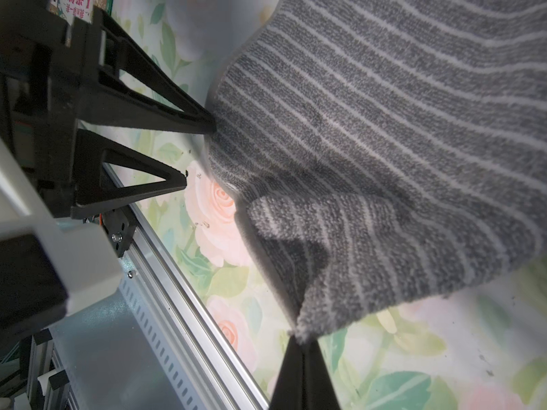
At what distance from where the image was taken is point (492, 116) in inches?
3.89

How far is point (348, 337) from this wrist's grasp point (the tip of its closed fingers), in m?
0.088

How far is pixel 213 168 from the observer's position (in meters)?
0.217

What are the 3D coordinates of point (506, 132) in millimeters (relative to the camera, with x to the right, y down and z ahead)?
(106, -31, 94)

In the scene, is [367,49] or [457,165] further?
[367,49]

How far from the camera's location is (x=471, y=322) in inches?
4.59

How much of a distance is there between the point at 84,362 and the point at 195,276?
422 mm

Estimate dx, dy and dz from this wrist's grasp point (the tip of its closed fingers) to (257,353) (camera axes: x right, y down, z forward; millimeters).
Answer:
(-24, 76, 121)

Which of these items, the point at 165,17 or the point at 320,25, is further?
the point at 165,17

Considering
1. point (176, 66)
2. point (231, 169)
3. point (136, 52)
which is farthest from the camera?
point (176, 66)

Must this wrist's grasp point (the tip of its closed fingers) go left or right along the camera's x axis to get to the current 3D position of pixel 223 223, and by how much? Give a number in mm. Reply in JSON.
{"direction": "left", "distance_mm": 58}

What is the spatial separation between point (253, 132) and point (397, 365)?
0.183 m

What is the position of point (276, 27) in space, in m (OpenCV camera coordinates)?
(0.003, -0.117, 0.167)

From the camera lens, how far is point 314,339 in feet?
0.282

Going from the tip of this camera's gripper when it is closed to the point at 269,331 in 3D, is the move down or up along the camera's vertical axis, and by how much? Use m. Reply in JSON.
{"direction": "down", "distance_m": 0.052}

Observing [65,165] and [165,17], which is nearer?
[65,165]

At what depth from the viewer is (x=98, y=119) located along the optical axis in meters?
0.144

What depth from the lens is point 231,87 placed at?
192mm

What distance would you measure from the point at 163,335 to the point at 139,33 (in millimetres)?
340

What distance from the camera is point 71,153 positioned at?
143 mm

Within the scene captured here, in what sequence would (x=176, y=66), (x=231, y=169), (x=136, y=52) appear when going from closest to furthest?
(x=136, y=52) → (x=231, y=169) → (x=176, y=66)

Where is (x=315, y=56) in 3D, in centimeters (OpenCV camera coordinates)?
(2.8, -9.0, 15.1)

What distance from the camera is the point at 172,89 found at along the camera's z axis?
165 millimetres

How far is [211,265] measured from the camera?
0.243 metres

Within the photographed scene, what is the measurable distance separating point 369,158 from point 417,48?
0.057 meters

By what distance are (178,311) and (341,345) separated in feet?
0.681

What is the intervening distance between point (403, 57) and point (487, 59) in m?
0.038
